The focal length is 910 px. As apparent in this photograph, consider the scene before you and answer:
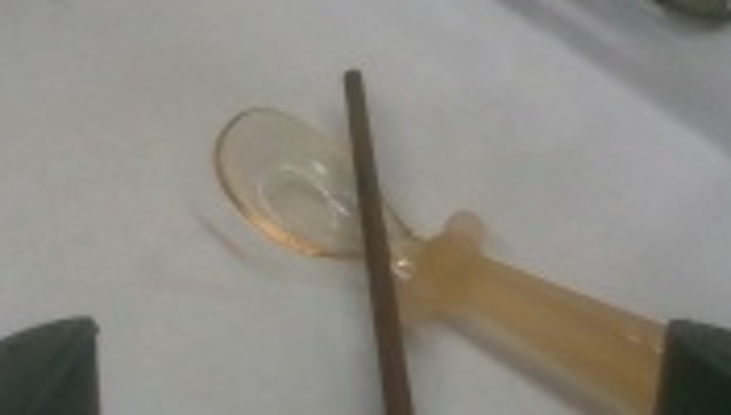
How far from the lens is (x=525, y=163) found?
21.3 centimetres

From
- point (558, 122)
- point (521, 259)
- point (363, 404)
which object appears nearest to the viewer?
point (363, 404)

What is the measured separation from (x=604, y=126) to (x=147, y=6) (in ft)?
0.402

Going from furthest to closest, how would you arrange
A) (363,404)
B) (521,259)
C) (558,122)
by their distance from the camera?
1. (558,122)
2. (521,259)
3. (363,404)

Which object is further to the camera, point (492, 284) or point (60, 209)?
point (60, 209)

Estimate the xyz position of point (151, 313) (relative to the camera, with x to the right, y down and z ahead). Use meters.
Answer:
(-0.046, 0.023, 0.190)

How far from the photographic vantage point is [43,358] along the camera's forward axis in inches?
3.31

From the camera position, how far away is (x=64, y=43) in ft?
0.783

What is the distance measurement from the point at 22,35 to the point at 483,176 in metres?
0.128

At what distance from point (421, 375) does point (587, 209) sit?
0.055m

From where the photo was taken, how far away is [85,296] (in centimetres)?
19.3

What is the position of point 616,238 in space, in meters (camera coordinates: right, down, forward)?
(0.054, 0.007, 0.200)

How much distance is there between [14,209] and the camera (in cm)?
20.7

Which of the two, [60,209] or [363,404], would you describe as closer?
[363,404]

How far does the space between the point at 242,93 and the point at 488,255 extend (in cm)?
7.4

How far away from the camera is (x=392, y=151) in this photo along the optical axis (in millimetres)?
216

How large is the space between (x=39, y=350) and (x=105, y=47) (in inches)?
6.50

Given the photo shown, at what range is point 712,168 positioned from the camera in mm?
211

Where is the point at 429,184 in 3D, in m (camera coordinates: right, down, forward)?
(0.014, -0.005, 0.210)

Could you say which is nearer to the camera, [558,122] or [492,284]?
[492,284]

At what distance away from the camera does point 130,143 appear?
0.218 m

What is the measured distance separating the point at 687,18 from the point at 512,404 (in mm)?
116

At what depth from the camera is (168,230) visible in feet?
0.667
